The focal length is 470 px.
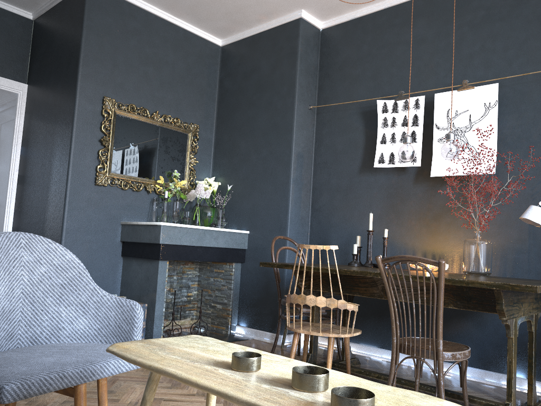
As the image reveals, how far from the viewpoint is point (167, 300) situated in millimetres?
4449

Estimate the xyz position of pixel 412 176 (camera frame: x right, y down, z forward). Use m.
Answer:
(1.13, -0.27, 3.73)

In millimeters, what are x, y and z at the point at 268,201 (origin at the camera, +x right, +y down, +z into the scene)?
(-22, -86, 4339)

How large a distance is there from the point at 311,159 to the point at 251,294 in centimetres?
138

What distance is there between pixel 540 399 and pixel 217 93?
390 cm

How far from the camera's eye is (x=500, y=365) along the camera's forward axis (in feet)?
10.3

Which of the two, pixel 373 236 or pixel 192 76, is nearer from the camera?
pixel 373 236

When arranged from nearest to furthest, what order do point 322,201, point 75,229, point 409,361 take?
point 409,361
point 75,229
point 322,201

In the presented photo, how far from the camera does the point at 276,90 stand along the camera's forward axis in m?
4.42

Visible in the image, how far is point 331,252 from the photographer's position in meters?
4.17

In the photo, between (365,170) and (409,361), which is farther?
(365,170)

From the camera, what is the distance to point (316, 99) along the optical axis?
446cm

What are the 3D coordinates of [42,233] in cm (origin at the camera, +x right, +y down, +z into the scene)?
(-195, 20, 401)

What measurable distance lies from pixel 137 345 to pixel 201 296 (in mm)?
3169

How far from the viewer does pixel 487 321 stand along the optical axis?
3239 millimetres

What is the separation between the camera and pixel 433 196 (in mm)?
3590

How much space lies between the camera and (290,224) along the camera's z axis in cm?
416

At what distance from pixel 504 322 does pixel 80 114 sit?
342cm

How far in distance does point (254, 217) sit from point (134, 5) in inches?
87.5

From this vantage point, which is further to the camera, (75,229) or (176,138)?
(176,138)

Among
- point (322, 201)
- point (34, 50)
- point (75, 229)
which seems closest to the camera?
point (75, 229)

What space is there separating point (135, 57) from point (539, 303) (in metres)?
3.72

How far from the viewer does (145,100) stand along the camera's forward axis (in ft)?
14.2
